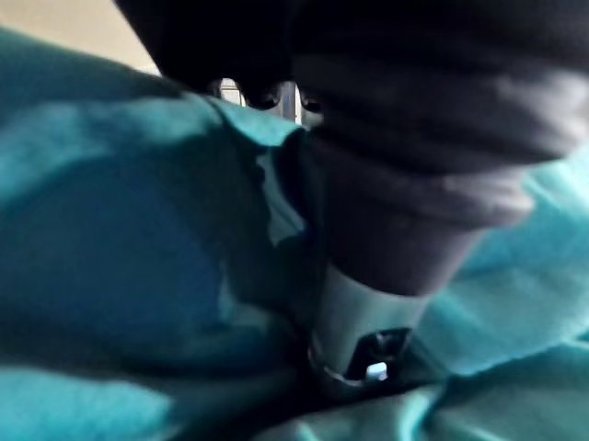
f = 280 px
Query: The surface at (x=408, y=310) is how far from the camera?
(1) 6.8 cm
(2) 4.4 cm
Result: (1) 6.8 cm
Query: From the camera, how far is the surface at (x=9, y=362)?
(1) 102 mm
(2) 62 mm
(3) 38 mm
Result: (2) 62 mm
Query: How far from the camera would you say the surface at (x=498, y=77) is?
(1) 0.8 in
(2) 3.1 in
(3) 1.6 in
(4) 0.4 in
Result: (3) 1.6 in
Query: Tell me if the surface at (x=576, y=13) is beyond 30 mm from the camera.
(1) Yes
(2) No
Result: (1) Yes
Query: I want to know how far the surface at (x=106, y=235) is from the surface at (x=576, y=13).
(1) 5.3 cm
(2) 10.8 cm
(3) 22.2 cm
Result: (2) 10.8 cm
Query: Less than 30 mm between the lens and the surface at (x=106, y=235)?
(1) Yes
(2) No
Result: (2) No
